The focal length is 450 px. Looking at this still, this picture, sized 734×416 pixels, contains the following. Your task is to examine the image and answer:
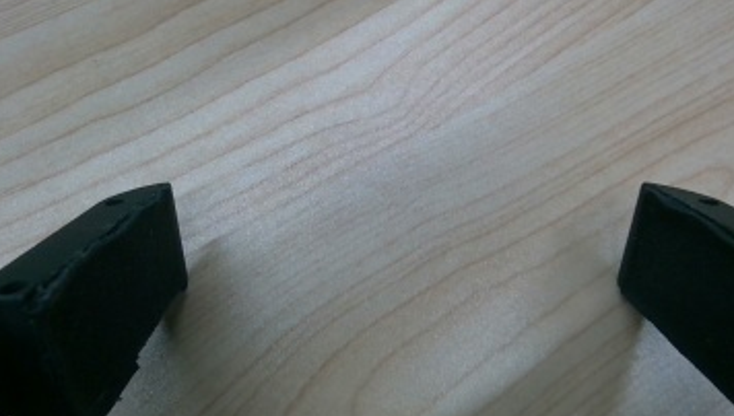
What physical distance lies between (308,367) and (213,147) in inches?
2.21

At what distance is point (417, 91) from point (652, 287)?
68mm

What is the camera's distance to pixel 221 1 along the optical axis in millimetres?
125

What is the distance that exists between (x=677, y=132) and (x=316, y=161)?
0.090 m

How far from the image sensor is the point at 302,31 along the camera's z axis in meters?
0.121

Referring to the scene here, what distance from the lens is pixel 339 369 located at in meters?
0.090

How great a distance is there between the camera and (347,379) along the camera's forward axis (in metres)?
0.090

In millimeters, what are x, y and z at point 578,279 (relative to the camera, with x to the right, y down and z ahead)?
(46, 16, 97)

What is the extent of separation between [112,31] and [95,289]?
3.51 inches

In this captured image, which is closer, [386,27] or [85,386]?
[85,386]

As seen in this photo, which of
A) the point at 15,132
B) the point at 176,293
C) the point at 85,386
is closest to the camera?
the point at 85,386

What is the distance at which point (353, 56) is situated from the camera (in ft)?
0.389

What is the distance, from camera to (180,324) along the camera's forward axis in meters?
0.094

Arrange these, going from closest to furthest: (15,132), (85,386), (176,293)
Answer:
(85,386), (176,293), (15,132)

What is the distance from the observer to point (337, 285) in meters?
0.097

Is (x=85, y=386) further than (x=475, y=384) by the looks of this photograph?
No

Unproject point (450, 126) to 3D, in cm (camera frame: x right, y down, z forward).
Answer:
(2.1, -2.0, 11.1)

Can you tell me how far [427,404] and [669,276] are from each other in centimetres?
4.9

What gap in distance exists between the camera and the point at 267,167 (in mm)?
107

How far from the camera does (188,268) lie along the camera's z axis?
0.321ft

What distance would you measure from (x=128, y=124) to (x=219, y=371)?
6.4cm

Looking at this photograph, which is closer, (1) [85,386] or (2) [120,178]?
(1) [85,386]

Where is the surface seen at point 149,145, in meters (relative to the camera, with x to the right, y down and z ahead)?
(-0.052, -0.015, 0.108)
